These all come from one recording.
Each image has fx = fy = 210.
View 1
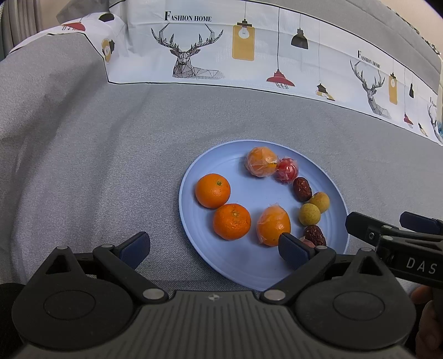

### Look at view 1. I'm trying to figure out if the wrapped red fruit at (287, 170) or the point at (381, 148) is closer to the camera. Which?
The wrapped red fruit at (287, 170).

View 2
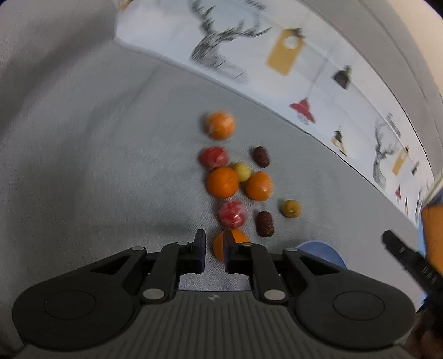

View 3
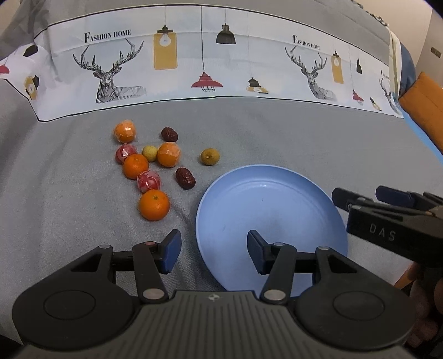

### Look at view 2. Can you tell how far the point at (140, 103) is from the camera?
Approximately 0.24m.

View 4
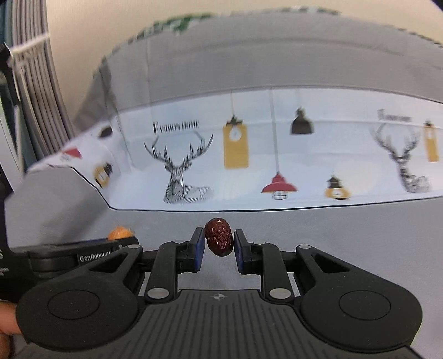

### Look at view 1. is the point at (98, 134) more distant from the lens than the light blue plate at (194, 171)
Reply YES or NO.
YES.

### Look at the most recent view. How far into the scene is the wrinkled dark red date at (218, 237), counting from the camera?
Approximately 0.13m.

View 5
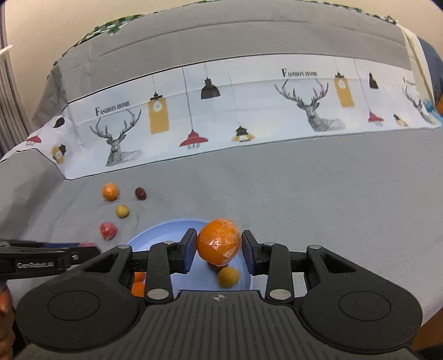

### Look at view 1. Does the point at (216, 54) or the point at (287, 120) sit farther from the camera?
The point at (216, 54).

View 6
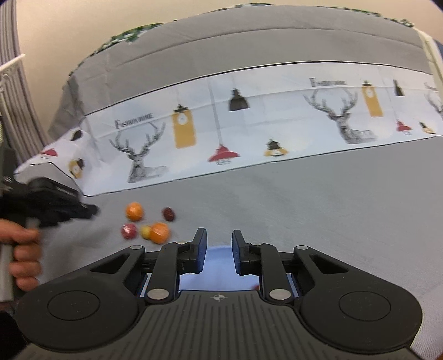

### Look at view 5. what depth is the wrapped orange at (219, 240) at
Approximately 0.13m.

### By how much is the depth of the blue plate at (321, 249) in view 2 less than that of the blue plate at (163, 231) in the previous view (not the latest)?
0.05m.

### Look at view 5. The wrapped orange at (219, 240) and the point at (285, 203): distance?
Approximately 0.24m.

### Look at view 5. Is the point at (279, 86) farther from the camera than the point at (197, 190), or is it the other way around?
The point at (279, 86).

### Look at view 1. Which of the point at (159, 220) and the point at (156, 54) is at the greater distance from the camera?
The point at (156, 54).

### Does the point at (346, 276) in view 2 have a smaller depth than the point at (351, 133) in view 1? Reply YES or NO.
YES.

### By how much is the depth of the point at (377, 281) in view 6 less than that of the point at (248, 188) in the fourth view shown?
0.43m.

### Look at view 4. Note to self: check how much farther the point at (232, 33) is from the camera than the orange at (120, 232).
Approximately 0.19m.

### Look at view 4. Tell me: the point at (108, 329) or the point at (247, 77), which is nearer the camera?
The point at (108, 329).

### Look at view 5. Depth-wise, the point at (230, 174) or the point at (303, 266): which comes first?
The point at (303, 266).

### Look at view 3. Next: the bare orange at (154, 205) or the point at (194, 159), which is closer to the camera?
The bare orange at (154, 205).

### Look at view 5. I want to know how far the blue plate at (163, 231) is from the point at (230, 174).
Approximately 0.19m.

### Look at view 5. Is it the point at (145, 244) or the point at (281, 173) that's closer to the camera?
The point at (145, 244).

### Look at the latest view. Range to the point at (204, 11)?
Approximately 0.57m.

